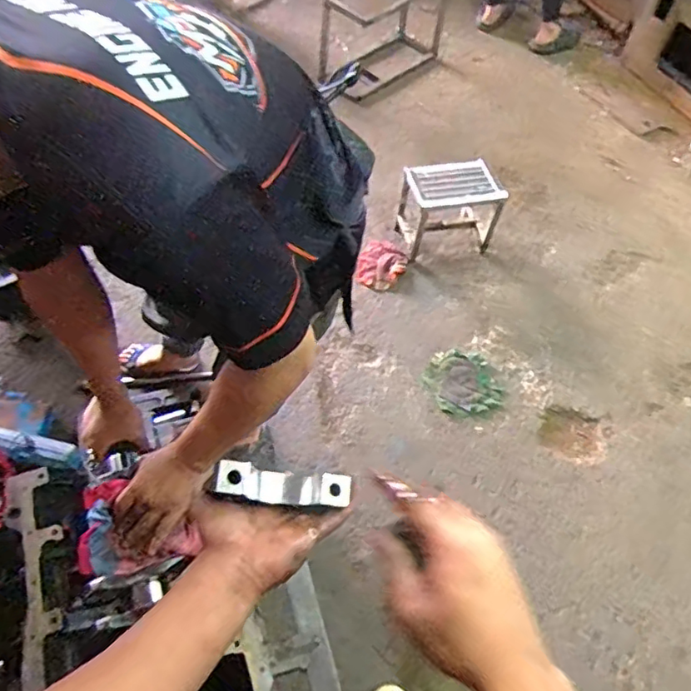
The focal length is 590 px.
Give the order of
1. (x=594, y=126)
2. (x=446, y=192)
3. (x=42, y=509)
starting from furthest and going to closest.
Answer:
(x=594, y=126)
(x=446, y=192)
(x=42, y=509)

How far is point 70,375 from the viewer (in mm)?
1799

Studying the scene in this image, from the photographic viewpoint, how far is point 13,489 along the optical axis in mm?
845

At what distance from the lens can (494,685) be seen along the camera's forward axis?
0.334m

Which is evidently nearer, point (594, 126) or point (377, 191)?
point (377, 191)

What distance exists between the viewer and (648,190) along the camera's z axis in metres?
2.438

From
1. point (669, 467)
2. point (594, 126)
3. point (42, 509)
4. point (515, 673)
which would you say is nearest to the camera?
point (515, 673)

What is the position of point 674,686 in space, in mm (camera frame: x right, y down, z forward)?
(768, 795, 1371)

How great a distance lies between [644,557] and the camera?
1.535 meters

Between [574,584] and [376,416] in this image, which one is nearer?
[574,584]

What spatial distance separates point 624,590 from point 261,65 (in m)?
1.492

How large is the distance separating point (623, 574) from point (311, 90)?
1.415 metres

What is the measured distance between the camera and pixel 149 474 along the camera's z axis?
2.638 feet

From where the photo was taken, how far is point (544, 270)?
2.047 meters

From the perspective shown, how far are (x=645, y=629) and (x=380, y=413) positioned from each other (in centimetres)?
85.0

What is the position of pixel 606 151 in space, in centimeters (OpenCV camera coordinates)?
(112.4, -83.7, 252.9)

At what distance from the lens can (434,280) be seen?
2149 mm

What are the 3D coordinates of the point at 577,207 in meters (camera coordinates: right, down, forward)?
(0.930, -0.553, 2.356)

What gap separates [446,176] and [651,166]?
1131mm

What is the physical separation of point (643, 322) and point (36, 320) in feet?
6.292

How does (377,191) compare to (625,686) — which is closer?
(625,686)

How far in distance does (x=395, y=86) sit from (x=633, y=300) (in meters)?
1.420

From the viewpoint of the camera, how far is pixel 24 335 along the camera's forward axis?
1.713 m
